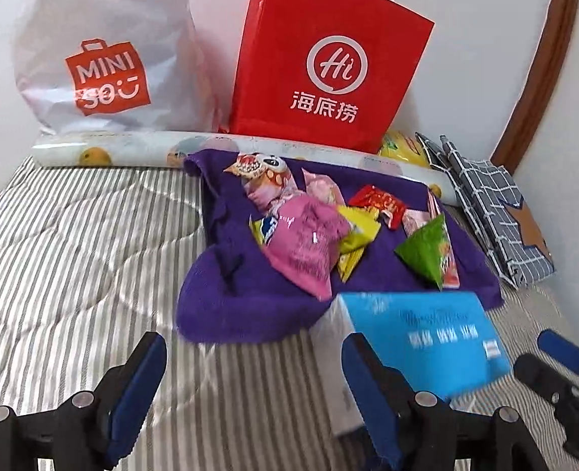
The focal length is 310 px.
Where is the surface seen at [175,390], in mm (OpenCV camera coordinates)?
(-73, 100, 173)

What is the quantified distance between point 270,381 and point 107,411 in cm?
15.4

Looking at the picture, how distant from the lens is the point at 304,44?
33.6 centimetres

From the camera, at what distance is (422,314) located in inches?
8.02

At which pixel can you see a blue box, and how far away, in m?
(426, 340), 0.187 m

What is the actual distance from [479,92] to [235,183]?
2.015 feet

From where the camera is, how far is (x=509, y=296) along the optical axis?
0.37 meters

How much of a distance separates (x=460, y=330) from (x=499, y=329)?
178mm

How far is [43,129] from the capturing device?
0.932 feet

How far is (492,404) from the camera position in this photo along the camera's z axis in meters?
0.23

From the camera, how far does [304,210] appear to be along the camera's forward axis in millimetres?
244

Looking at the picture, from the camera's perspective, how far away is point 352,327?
0.18 m

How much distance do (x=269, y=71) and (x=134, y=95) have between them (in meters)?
0.17

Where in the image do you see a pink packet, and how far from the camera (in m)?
[304, 244], 0.239 m

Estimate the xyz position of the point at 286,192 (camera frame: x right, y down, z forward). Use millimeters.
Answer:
(-3, -43, 311)

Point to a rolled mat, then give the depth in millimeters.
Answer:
(139,152), 312 millimeters

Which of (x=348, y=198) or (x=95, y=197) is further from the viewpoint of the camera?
(x=348, y=198)

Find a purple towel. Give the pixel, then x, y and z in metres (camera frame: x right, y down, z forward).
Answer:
(229, 295), at (-0.039, 0.039, 0.198)

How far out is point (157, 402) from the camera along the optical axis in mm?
163

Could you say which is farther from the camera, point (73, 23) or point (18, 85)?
point (18, 85)

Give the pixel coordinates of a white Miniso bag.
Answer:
[104, 53]

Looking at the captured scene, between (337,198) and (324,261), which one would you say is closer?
(324,261)

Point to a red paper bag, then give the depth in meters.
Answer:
(330, 57), 0.353 meters
